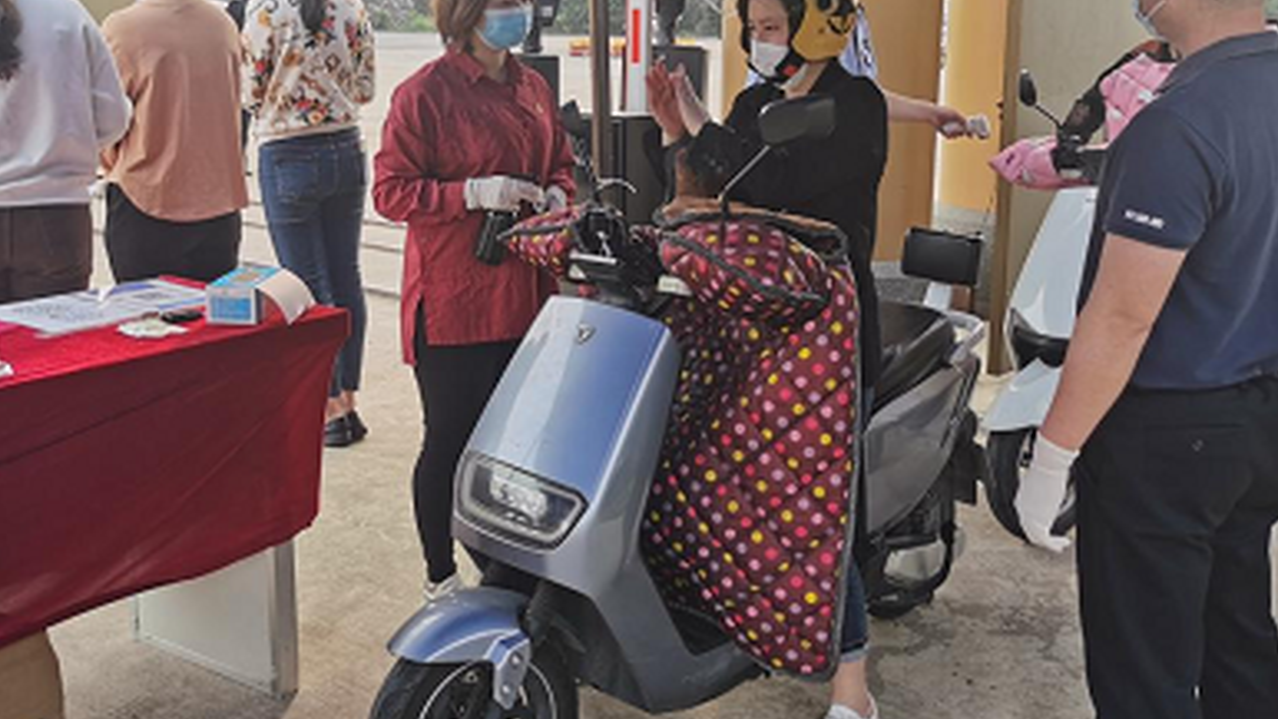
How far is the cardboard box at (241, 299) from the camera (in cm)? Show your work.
Edge pixels: (207, 321), (277, 268)
Actual size ≈ 16.2 cm
Apparent size = sqrt((277 - 207)^2 + (321 - 268)^2) = 88 px
Focal length ≈ 1280 px
Distance = focal length * actual size / apparent size = 1280 * 16.2 / 88 = 235.6 cm
